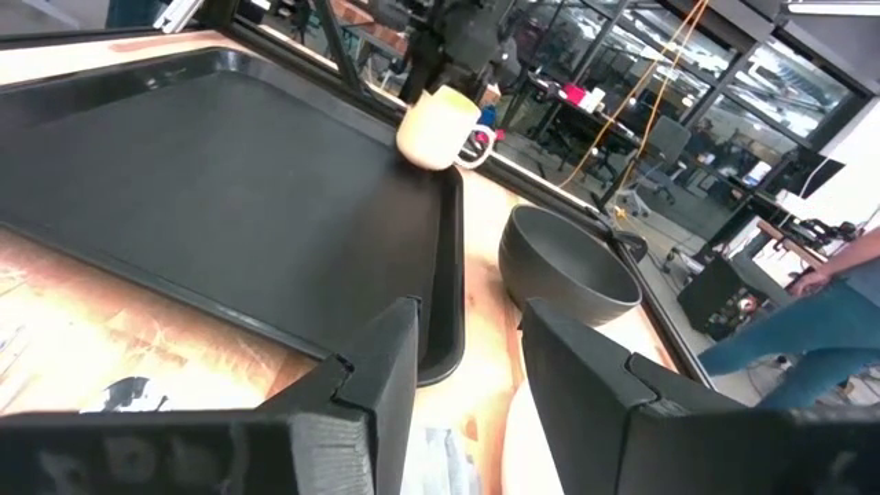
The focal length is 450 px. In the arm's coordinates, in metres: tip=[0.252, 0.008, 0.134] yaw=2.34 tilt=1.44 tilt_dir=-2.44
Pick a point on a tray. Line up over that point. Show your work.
Tray: at (197, 172)
Going straight down, the gripper lands: below the image
Gap right in the image ≈ -0.165 m
Gap up in the image ≈ 0.265 m
Image right, in the arm's axes = (cos(yaw), sin(yaw)) = (cos(2.34), sin(2.34)) = (-0.696, 0.718)
Image up, in the arm's axes = (-sin(yaw), cos(yaw)) = (-0.718, -0.696)
Move = gap right × image right + gap up × image up = -0.165 × (-0.696, 0.718) + 0.265 × (-0.718, -0.696) = (-0.075, -0.303) m
Goal = tip + move = (0.252, 0.008) + (-0.075, -0.303) = (0.177, -0.295) m
Length of the move = √((-0.075)² + (-0.303)²) = 0.312 m
Lined up to begin with (within 0.02 m)? 0.312 ≥ 0.02, so no
